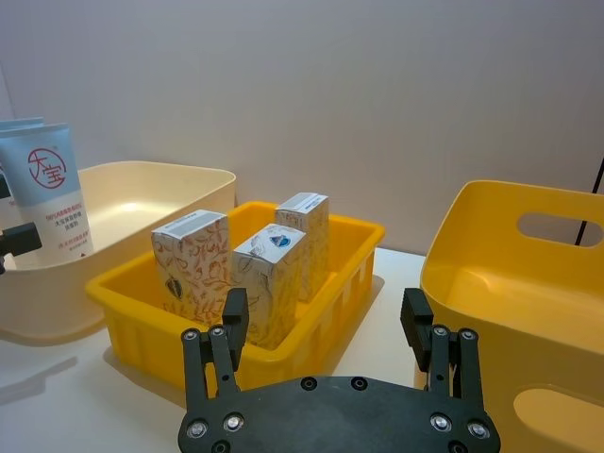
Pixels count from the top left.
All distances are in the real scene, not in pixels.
The estimated distance from the spot at pixel (210, 133) to the spot at pixel (354, 23) is 26.1 cm.
The estimated distance from the spot at pixel (141, 198) to the spot at pixel (158, 126) is 12.9 cm.
The estimated distance from the spot at pixel (407, 227) to the spot at pixel (7, 331) is 45.6 cm.
The range from the camera to the spot at pixel (7, 331) is 33.8 cm.
The image puts the spot at pixel (158, 126) at a depth of 60.4 cm.
From the viewpoint of this photo, the spot at pixel (141, 198) is 64.3 cm away.
